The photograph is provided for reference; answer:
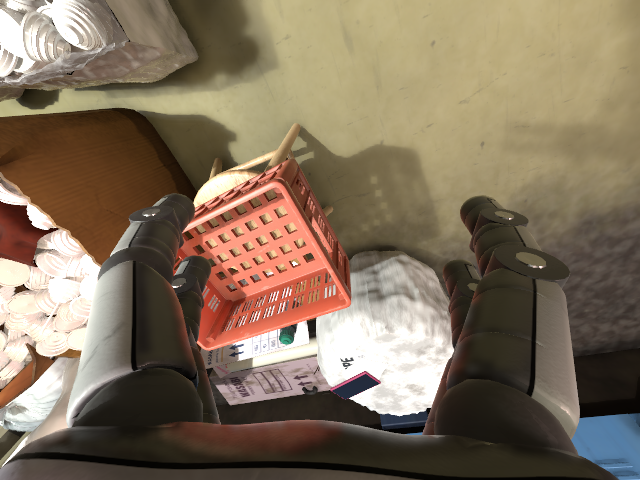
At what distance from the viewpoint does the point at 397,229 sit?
100.0cm

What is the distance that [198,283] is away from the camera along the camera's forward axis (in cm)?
12.6

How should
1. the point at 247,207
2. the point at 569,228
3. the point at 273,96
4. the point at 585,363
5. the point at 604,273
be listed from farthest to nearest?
the point at 585,363
the point at 604,273
the point at 569,228
the point at 273,96
the point at 247,207

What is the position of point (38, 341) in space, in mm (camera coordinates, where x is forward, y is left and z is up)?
(690, 765, -276)

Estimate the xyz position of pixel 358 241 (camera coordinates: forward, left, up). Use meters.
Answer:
(1.038, -0.157, -0.006)

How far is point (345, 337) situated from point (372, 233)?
427 mm

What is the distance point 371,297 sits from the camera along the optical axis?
30.79 inches

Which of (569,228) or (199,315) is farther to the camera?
(569,228)

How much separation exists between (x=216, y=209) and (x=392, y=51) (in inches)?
26.59

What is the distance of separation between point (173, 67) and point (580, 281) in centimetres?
169.4

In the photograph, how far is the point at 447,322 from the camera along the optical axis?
2.501 ft

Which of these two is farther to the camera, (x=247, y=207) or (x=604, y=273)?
(x=604, y=273)

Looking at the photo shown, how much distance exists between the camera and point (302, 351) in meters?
1.295

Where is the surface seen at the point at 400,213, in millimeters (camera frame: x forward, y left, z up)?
(965, -306, 101)

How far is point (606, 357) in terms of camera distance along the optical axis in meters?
1.263

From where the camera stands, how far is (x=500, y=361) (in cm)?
4.4

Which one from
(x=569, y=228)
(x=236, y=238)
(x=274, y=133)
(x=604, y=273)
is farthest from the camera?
(x=604, y=273)

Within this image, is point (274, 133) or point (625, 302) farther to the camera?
point (625, 302)

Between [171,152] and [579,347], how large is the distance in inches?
80.78

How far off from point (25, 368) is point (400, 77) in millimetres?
1328

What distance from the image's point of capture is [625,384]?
3.793 ft

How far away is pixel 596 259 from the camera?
3.335 feet

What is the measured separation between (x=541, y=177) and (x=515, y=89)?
1.041 ft
